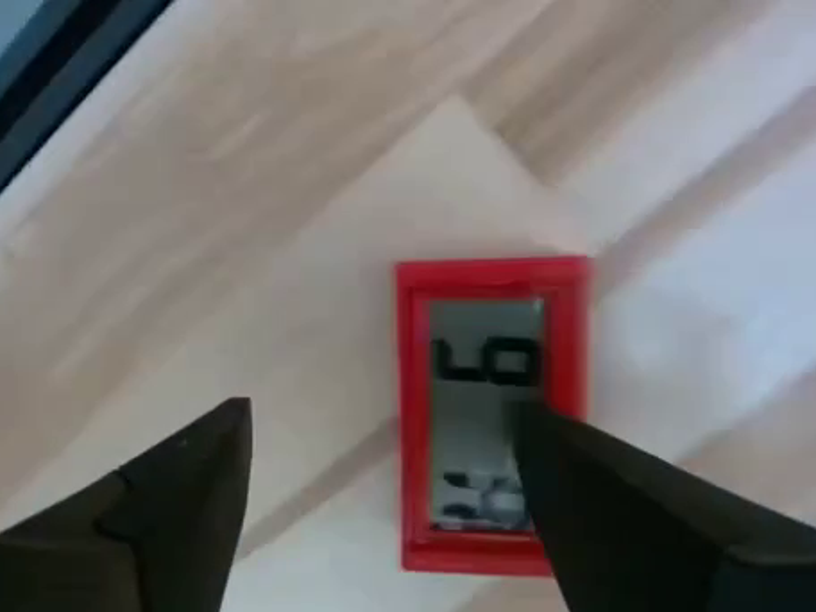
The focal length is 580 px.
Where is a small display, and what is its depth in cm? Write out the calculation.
Pixel: (485, 331)
Endpoints: (485, 299), (485, 530)
Size in pixels = 530 - 299 = 231 px
Real size ≈ 4.7 cm
Distance = focal length × real size / size in pixels = 580 × 4.7 / 231 = 11.8 cm
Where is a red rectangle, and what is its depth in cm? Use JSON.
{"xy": [550, 278], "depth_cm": 11.1}
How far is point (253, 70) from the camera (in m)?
0.12
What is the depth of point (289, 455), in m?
0.13
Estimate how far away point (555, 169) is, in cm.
11.5
